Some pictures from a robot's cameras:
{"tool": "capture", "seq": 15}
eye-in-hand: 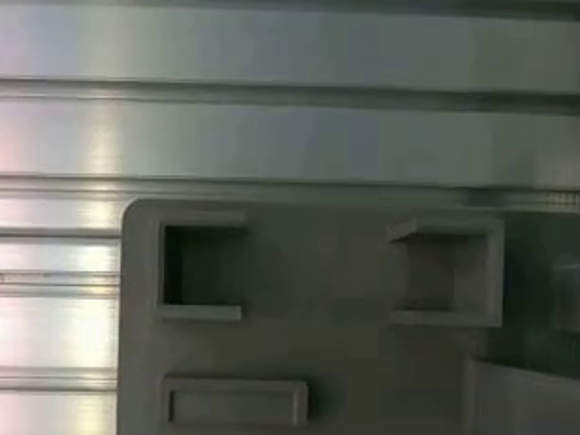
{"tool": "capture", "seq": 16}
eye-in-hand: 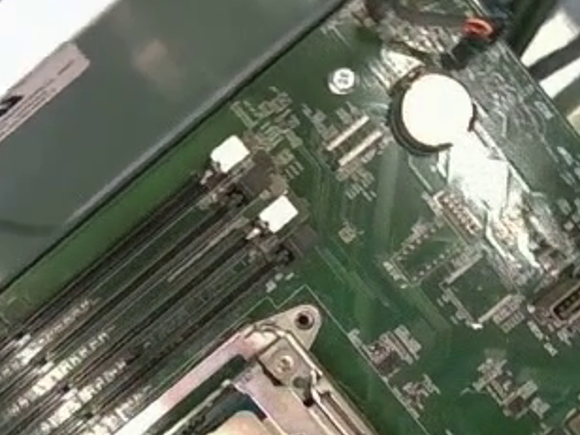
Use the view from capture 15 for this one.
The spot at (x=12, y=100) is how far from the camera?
11.9 in

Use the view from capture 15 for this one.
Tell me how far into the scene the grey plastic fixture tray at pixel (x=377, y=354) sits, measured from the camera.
11.9 in

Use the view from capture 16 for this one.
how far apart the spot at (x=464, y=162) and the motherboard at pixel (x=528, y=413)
3.1 in

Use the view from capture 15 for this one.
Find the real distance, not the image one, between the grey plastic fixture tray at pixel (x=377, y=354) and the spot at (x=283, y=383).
1.7 in

